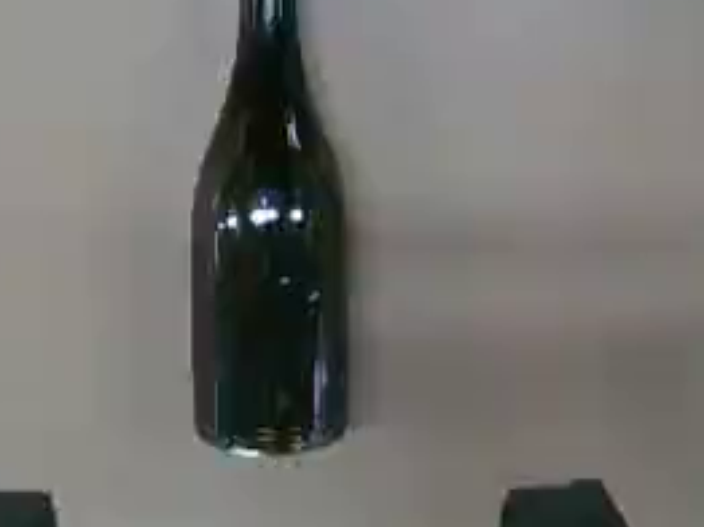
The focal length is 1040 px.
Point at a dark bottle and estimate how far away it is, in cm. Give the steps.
Pixel: (270, 272)
Opposite edges: (200, 174), (337, 174)
Apparent size = 337 - 200 = 137 px
Real size ≈ 7.3 cm
Distance = focal length × real size / apparent size = 1040 × 7.3 / 137 = 55.4 cm
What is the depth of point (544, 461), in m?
0.62
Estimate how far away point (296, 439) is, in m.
0.55
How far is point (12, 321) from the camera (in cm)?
62.3
